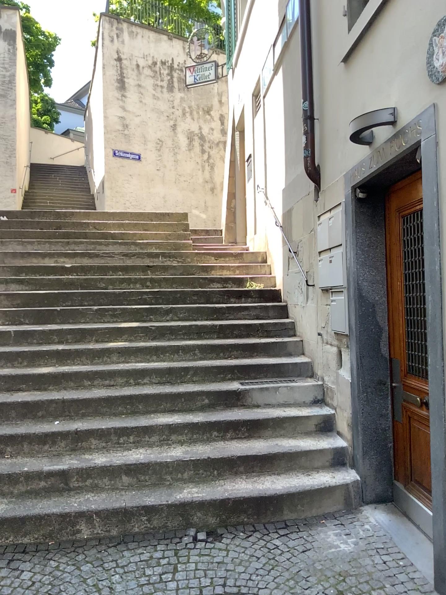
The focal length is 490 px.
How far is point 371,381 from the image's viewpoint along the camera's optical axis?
3.38m

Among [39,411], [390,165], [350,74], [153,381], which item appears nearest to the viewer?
[390,165]

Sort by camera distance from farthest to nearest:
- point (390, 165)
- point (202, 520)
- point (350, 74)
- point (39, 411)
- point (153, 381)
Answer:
1. point (153, 381)
2. point (39, 411)
3. point (350, 74)
4. point (202, 520)
5. point (390, 165)

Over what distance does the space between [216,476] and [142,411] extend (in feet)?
2.78

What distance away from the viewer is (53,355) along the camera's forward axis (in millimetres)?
4371

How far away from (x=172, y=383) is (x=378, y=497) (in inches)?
71.4

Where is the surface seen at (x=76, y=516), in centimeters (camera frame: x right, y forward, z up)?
(-89, 301, -134)

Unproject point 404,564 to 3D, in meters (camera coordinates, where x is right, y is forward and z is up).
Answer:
(0.95, 2.61, -1.42)

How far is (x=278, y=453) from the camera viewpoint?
3.53 meters

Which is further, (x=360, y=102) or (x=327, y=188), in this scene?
(x=327, y=188)

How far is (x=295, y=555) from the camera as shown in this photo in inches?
108

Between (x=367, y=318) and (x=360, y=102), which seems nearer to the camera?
(x=360, y=102)

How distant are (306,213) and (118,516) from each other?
9.64 feet

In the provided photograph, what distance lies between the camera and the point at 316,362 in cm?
434

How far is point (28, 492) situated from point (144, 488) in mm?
719

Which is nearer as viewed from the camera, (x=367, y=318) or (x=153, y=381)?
(x=367, y=318)

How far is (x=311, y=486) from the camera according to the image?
326 cm

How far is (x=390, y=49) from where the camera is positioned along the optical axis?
8.96ft

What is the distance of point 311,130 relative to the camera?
4.19 m

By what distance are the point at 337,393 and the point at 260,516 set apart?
1.14 m

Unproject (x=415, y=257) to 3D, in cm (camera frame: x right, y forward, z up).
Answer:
(114, 293, 22)

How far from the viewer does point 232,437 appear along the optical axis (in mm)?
3688

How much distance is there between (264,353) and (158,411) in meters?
1.28
